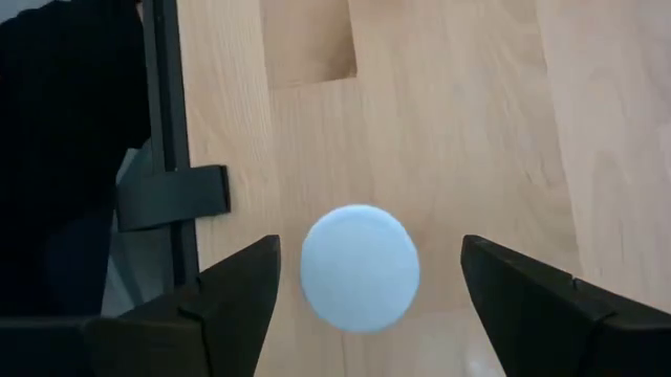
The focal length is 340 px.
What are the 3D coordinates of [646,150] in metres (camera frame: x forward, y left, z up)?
(0.172, -0.159, 0.020)

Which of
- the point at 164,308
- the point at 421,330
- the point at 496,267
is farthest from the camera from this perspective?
the point at 421,330

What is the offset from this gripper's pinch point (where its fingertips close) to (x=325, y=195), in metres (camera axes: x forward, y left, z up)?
(0.068, 0.016, 0.016)

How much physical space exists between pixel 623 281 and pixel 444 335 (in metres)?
0.094

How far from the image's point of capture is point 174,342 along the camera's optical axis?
1.99 inches

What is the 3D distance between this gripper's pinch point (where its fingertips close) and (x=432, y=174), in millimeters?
82

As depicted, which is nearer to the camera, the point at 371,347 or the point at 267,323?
the point at 267,323

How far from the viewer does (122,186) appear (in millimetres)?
175

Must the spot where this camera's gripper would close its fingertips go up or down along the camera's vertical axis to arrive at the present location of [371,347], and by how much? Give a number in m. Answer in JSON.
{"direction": "down", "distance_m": 0.061}

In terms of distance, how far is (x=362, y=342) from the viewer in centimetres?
17.2

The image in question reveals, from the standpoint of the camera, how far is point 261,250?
91 millimetres

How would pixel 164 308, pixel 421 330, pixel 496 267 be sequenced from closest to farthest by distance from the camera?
pixel 164 308 < pixel 496 267 < pixel 421 330

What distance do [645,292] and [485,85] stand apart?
0.131m

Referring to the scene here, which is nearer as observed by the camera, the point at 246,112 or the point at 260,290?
the point at 260,290

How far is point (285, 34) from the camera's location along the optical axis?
18.3 centimetres

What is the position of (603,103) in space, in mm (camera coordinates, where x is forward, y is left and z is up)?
(175, -138, 45)

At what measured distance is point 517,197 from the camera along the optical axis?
17.3 centimetres

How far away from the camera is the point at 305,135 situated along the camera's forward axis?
0.588ft

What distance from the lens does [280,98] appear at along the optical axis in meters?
0.181

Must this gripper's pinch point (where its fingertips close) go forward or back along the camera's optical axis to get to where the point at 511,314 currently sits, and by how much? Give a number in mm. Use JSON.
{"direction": "back", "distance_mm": 29}

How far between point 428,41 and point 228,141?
4.69 inches

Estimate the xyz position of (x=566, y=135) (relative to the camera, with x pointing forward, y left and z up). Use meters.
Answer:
(0.174, -0.119, 0.028)

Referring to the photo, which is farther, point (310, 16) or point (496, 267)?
point (310, 16)

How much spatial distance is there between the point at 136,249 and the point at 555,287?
7.17 inches

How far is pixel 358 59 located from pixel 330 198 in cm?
7.6

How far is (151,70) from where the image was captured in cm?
18.1

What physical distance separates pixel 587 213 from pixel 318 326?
0.149 metres
